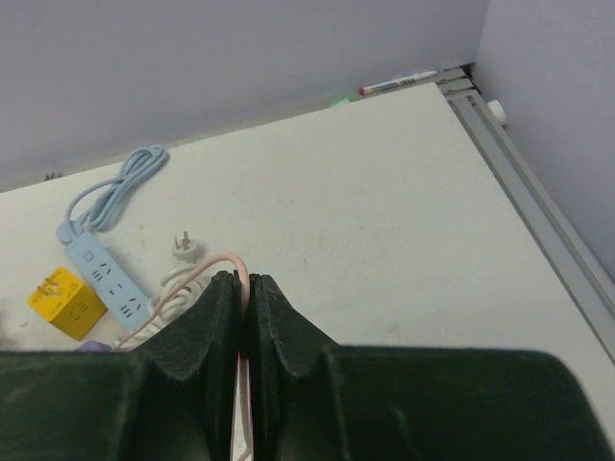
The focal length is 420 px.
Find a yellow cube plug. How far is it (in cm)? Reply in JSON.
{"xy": [68, 304], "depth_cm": 49.7}
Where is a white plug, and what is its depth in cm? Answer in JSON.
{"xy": [186, 250], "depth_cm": 56.0}
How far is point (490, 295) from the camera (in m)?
0.443
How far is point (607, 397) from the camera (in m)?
0.367
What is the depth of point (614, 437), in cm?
35.0
